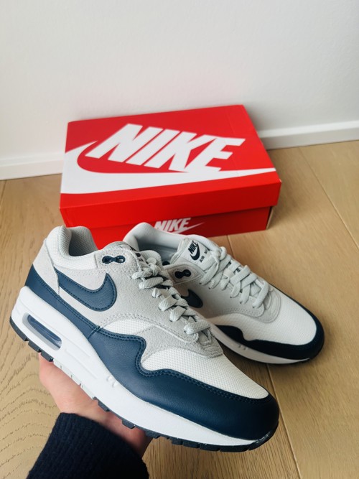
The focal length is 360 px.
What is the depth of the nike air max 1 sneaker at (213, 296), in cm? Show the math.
Edges: (131, 229), (310, 359)
True size across the view ~ 29.8 cm
Size in pixels = sqrt((310 - 131)**2 + (359 - 229)**2) = 221 px
Depth = focal length * true size / size in pixels = 360 * 29.8 / 221 = 48.5 cm
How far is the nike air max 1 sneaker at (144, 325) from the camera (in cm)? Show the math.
Edges: (38, 251), (264, 443)
True size across the view ~ 28.8 cm
Size in pixels = sqrt((264 - 38)**2 + (443 - 251)**2) = 297 px
Depth = focal length * true size / size in pixels = 360 * 28.8 / 297 = 34.9 cm
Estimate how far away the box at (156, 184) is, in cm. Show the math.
Edges: (59, 202), (280, 180)
True size across the view ~ 39.9 cm
Size in pixels = sqrt((280 - 59)**2 + (202 - 180)**2) = 222 px
Depth = focal length * true size / size in pixels = 360 * 39.9 / 222 = 64.7 cm
